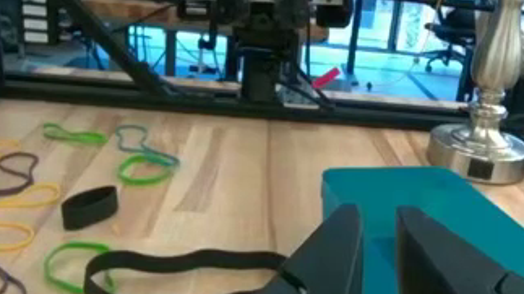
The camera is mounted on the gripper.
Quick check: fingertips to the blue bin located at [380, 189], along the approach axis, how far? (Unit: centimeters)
33 centimeters.
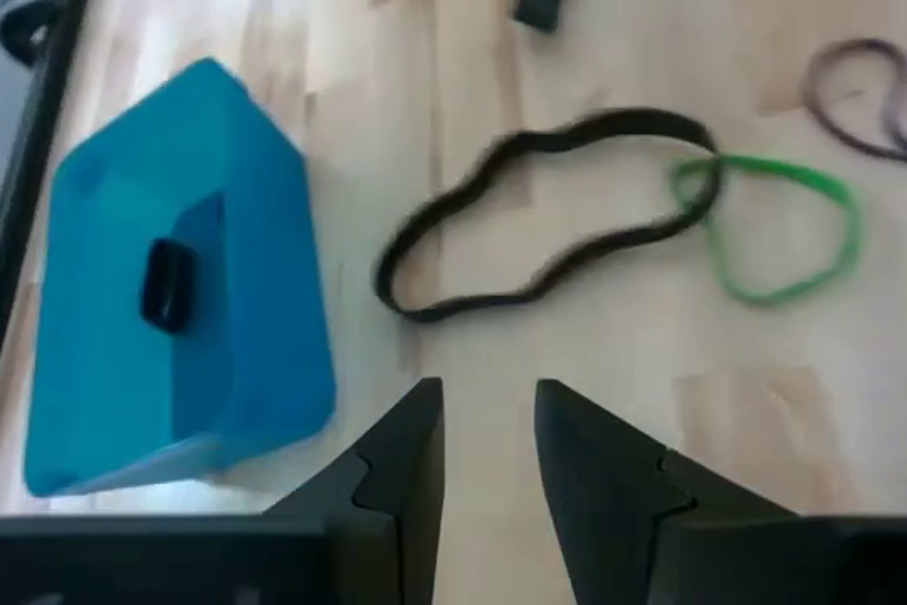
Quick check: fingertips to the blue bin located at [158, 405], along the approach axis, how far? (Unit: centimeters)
16 centimeters.
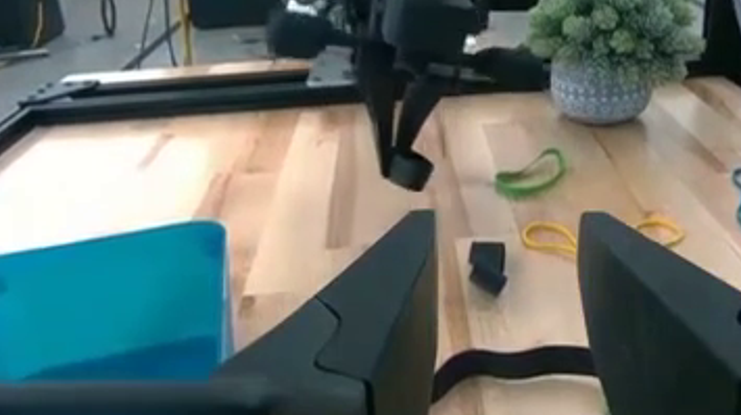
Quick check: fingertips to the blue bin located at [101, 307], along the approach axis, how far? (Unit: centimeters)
20 centimeters.
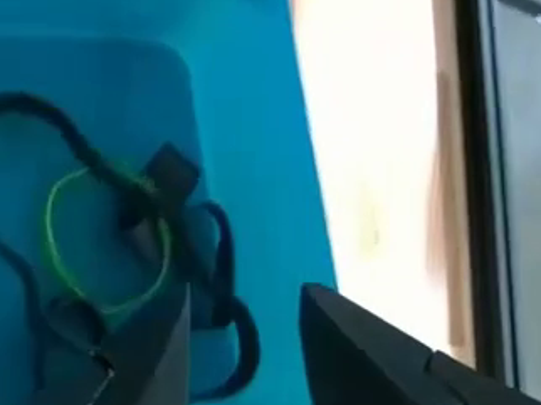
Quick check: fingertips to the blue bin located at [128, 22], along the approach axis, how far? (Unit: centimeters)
15 centimeters.
